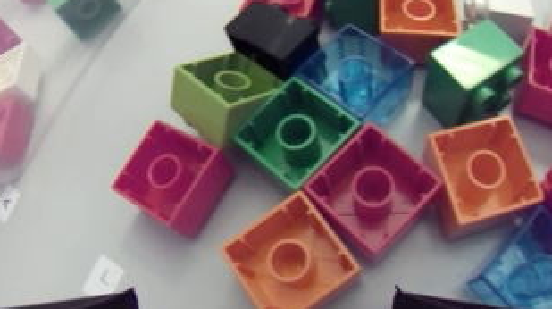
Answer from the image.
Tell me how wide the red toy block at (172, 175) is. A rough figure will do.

~4 cm.

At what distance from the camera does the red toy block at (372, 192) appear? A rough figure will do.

~13 cm.

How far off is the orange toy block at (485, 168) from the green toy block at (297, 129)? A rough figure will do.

~7 cm.

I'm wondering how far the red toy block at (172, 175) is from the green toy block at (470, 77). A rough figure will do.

~11 cm.

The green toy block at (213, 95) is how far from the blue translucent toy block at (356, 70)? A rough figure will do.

~6 cm.

